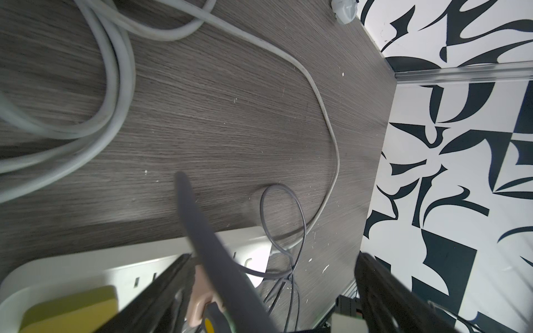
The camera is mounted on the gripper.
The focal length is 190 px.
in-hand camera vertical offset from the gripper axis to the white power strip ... down: 0.044 m
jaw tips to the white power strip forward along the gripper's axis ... 0.029 m
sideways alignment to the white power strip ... left: 0.110 m
